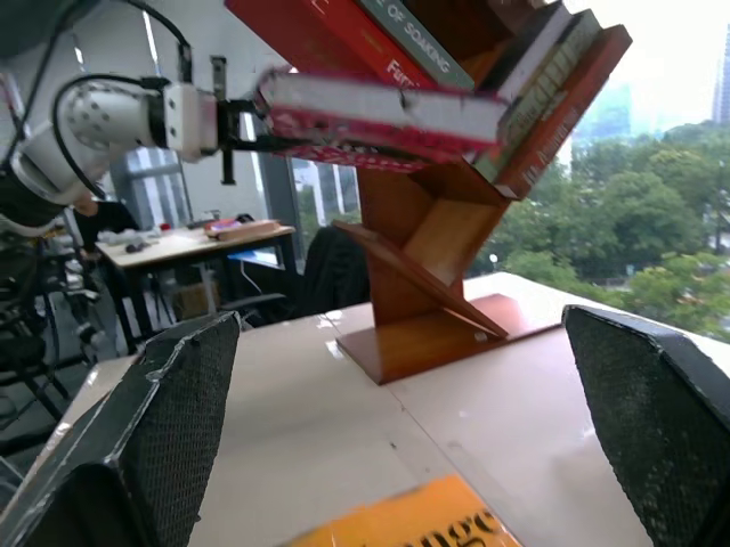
The front-to-back separation from point 203,331 back to the wooden bookshelf at 456,262 is 43.6 cm.
Point 663,384 and the wooden bookshelf at 456,262 are 45.6 cm apart.
Comparing point 516,35 with point 179,441, the nearer to the camera is point 179,441.
The direct distance between point 599,357 and point 179,441 works out to 7.8 cm.
As far as I can tell, point 599,357 is 8.7 cm from the camera.
